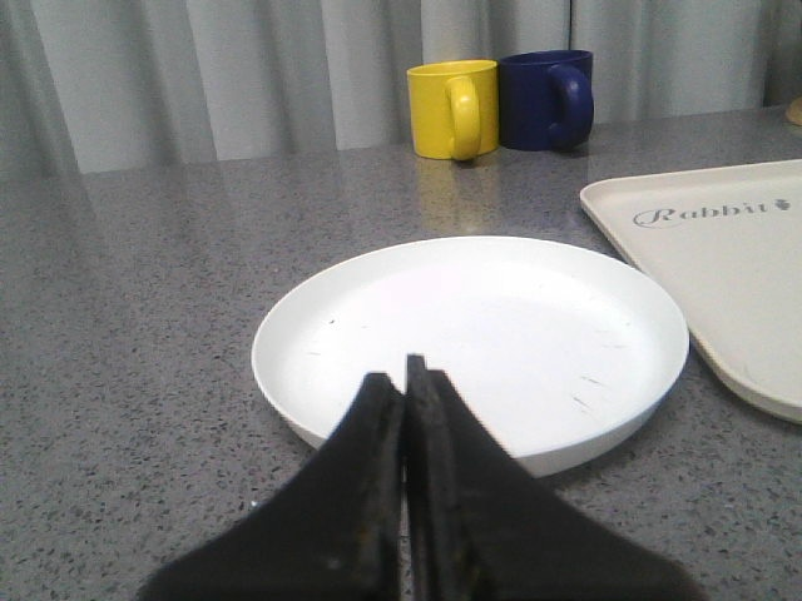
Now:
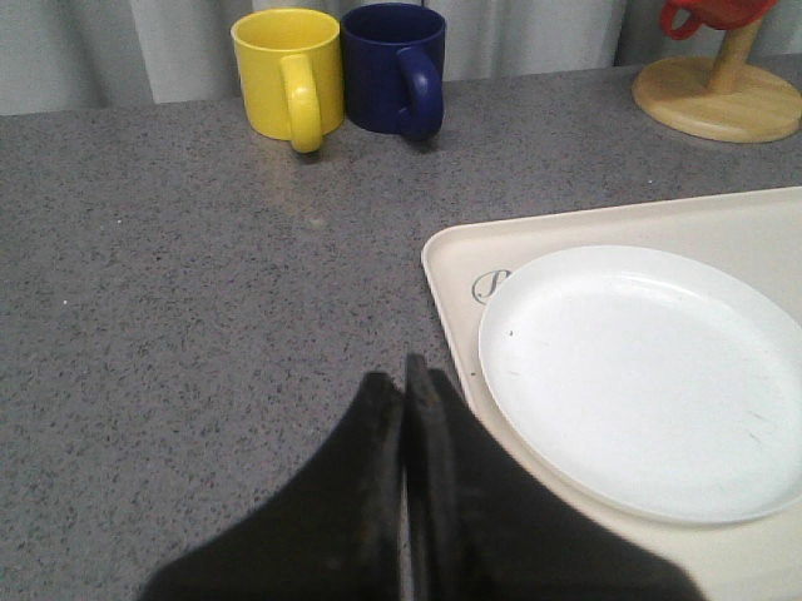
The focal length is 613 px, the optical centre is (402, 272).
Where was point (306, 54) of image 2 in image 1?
[469, 76]
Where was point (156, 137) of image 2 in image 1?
[338, 164]
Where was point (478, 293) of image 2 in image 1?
[640, 222]
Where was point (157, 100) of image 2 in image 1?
[339, 148]
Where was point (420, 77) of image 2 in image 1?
[572, 83]
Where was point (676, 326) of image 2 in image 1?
out of view
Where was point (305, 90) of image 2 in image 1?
[467, 99]
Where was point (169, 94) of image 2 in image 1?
[349, 144]
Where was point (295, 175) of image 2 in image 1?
[455, 174]
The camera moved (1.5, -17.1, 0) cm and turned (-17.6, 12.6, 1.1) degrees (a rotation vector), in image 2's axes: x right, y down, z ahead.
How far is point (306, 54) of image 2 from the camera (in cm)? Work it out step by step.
In image 1: (469, 76)
Lens distortion: small
With the camera's turn undone = (469, 76) rotated by (17.6, -12.6, -1.1) degrees = (326, -164)
Disparity in y = -164 - 54 = -218 px
Pixels from centre = -164 - 272 = -436 px
Depth = (focal length * move down - pixels from centre * move ahead) / disparity = (613 * (-17.1) - (-436) * 0) / (-218) = (-10482.3 - 0) / (-218) = -10482.3 / (-218) = 48.1 cm
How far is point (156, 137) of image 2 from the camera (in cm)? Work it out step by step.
In image 1: (338, 164)
Lens distortion: small
With the camera's turn undone = (338, 164) rotated by (17.6, -12.6, -1.1) degrees = (175, -58)
Disparity in y = -58 - 137 = -195 px
Pixels from centre = -58 - 272 = -330 px
Depth = (focal length * move down - pixels from centre * move ahead) / disparity = (613 * (-17.1) - (-330) * 0) / (-195) = (-10482.3 - 0) / (-195) = -10482.3 / (-195) = 53.8 cm
